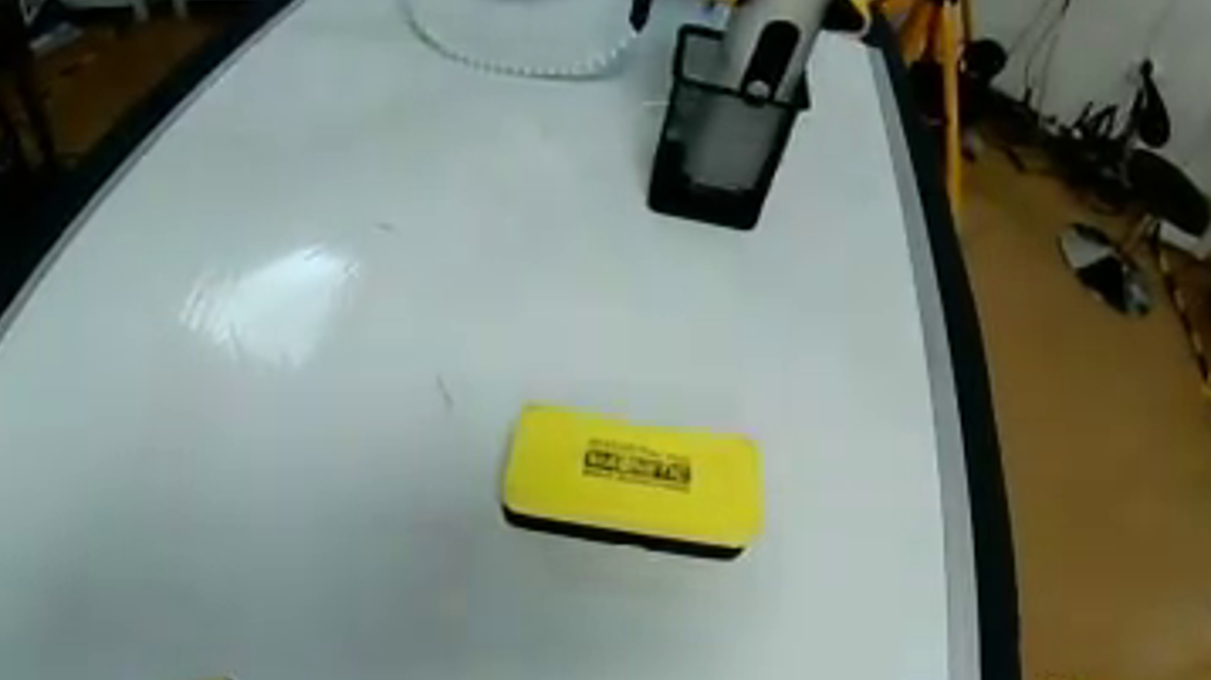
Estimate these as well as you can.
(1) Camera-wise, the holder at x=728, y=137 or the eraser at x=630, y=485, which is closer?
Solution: The eraser.
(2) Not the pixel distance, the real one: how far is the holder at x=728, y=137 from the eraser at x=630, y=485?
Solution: 21.2 centimetres.
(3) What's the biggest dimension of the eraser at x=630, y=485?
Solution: 11.1 centimetres.
